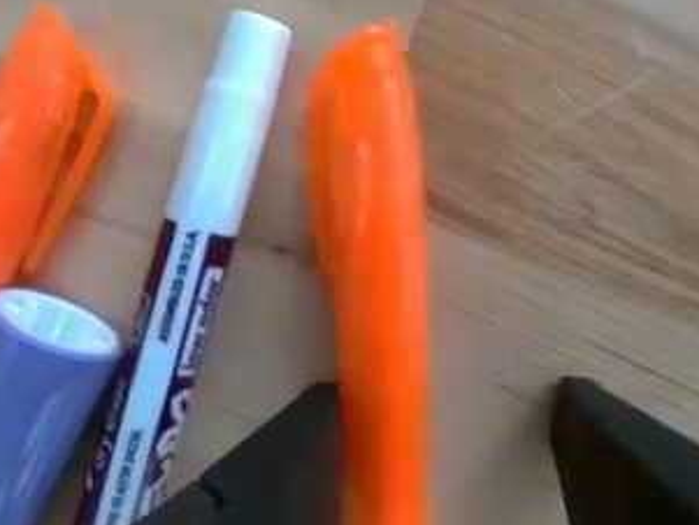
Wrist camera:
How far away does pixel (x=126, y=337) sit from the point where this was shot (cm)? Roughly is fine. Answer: I'd estimate 10 cm.
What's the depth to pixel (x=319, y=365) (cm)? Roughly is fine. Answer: 10 cm.
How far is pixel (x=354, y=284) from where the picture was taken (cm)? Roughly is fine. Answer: It's about 9 cm away.
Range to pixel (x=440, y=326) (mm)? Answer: 94 mm.
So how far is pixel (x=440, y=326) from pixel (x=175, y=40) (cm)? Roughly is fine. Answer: roughly 5 cm
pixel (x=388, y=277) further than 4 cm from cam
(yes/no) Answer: Yes.
